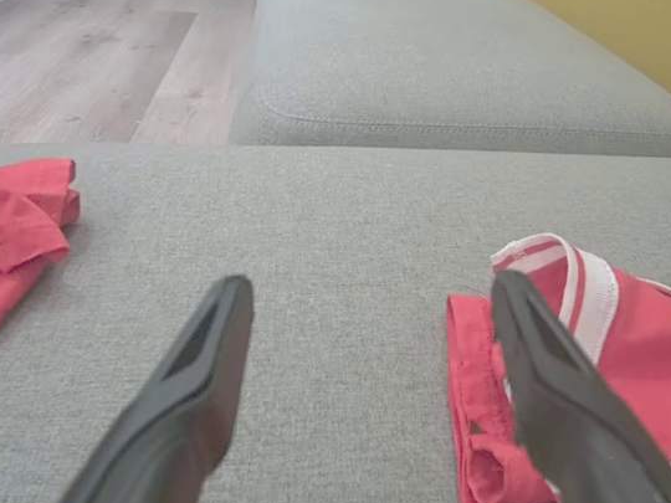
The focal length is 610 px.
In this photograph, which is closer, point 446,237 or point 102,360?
point 102,360

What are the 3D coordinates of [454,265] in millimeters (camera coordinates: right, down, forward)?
(66, 8, 331)

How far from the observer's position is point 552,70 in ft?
2.388

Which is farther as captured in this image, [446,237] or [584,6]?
[584,6]

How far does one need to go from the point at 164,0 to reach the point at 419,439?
2.567 metres

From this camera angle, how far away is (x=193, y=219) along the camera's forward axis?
1.211 ft

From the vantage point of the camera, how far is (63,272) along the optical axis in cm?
32.1

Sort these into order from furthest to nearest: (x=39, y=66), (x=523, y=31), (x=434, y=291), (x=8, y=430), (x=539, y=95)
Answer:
(x=39, y=66), (x=523, y=31), (x=539, y=95), (x=434, y=291), (x=8, y=430)

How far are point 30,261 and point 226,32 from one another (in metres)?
1.967

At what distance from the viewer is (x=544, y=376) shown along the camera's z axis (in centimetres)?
7.9

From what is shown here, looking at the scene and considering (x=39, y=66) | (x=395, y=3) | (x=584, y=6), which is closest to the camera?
(x=395, y=3)

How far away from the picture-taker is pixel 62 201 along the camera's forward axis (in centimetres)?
33.1

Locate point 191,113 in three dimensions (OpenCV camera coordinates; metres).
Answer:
(-0.345, -0.335, 1.481)

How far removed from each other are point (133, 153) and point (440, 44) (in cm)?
45.7

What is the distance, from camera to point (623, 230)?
0.367 meters

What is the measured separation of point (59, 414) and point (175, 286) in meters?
0.087

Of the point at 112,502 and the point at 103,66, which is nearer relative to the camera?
the point at 112,502

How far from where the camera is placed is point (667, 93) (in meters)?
0.754

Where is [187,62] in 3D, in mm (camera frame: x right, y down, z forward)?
(-438, -561, 1809)

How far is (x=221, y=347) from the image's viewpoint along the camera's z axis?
90mm

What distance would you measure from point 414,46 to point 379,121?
17.6 centimetres

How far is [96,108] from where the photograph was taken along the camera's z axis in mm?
1474
